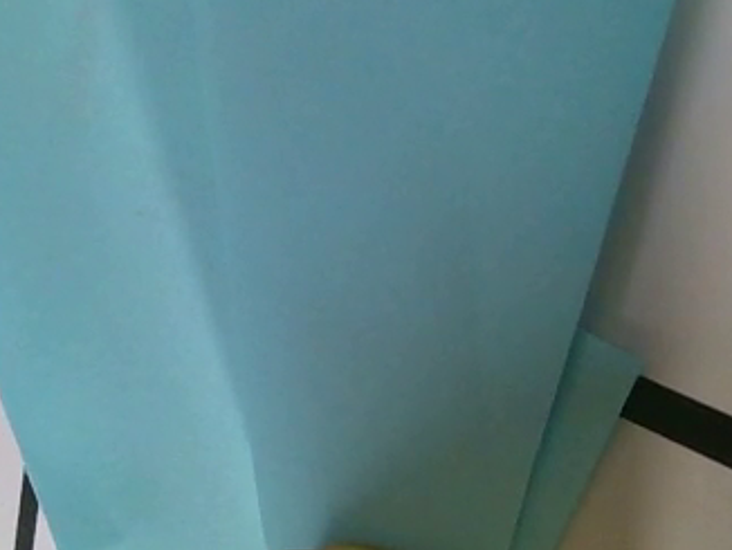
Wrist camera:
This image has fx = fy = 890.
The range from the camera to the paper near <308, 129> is 0.08 m.
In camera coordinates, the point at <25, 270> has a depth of 0.11 m.
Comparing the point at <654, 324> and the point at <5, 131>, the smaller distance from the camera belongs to the point at <654, 324>.
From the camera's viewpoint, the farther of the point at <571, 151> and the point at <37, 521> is the point at <37, 521>.
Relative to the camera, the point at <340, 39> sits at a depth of 0.08 m.
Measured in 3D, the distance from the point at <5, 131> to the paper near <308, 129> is 0.05 m.
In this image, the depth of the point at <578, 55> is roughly 0.07 m.
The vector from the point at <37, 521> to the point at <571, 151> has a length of 0.09 m.
